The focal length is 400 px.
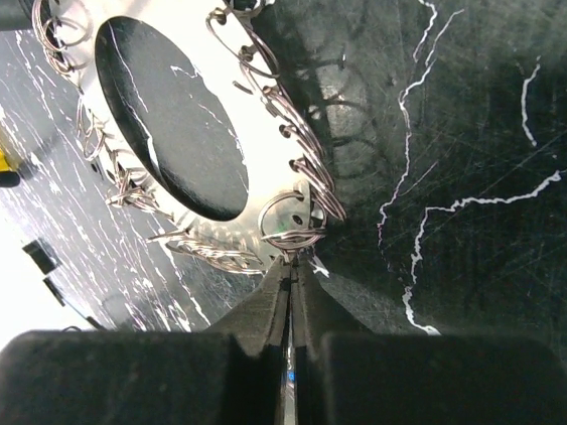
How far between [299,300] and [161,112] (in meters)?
0.108

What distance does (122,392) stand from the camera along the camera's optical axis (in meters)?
0.030

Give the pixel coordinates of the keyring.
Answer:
(230, 233)

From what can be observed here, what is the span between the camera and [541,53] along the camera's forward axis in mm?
68

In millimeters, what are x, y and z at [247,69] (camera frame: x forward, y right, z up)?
(109, -10, 39)

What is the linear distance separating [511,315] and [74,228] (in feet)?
1.366

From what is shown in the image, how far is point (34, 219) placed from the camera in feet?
1.829

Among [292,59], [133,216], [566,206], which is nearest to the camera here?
[566,206]

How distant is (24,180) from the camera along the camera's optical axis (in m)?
0.446

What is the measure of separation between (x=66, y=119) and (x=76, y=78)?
7.2 centimetres

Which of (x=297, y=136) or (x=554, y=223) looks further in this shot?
(x=297, y=136)

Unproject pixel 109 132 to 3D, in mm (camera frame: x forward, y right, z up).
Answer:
(198, -86, 40)

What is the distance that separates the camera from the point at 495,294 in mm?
103

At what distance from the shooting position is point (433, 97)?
8.5 centimetres

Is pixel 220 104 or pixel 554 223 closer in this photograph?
pixel 554 223

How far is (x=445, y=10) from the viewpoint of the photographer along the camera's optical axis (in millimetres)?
74

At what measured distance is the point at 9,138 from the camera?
0.380 m

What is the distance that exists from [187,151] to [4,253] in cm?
90.9
